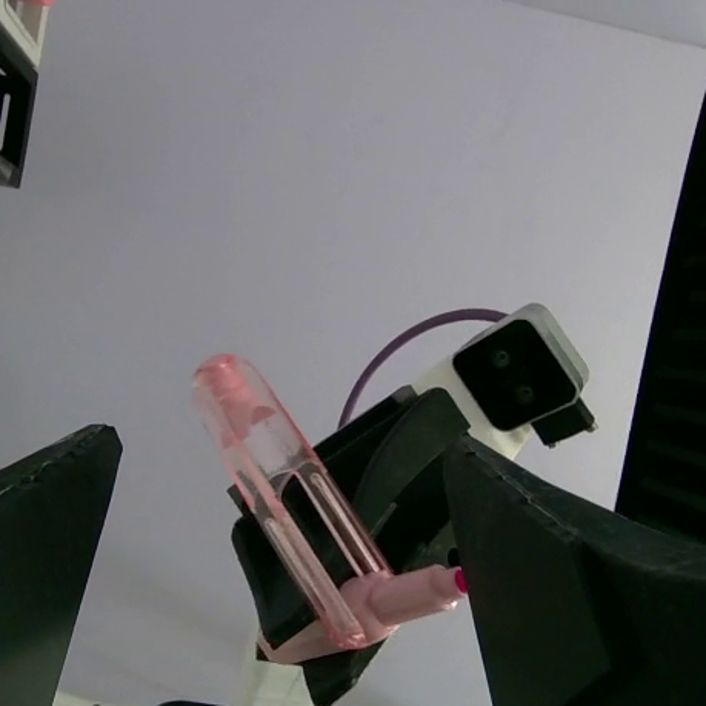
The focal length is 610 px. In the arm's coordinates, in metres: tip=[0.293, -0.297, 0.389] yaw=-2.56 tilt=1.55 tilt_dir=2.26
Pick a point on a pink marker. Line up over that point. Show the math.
Pink marker: pixel (265, 449)
Going straight down, the gripper lands at: (253, 438)
Error right in the image ≈ -0.006 m
Error up in the image ≈ -0.001 m
Image right, in the arm's axes = (cos(yaw), sin(yaw)) = (cos(-2.56), sin(-2.56)) = (-0.836, -0.549)
Image up, in the arm's axes = (-sin(yaw), cos(yaw)) = (0.549, -0.836)
Move = error right × image right + error up × image up = -0.006 × (-0.836, -0.549) + (-0.001) × (0.549, -0.836) = (0.004, 0.004) m
Target = tip + move = (0.293, -0.297) + (0.004, 0.004) = (0.297, -0.293) m
Length of the move = √(0.004² + 0.004²) = 0.006 m
Lined up already (within 0.02 m)? 0.006 < 0.02, so yes
